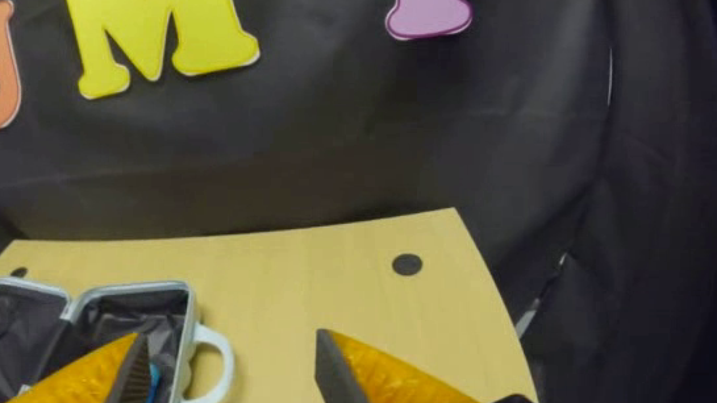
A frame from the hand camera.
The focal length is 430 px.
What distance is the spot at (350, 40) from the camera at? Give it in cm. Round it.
64
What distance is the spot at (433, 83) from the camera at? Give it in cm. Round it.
70
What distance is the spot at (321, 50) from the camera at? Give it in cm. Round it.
64
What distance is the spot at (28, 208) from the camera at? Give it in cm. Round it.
79
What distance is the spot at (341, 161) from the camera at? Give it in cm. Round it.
77
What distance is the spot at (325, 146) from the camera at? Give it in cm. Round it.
75
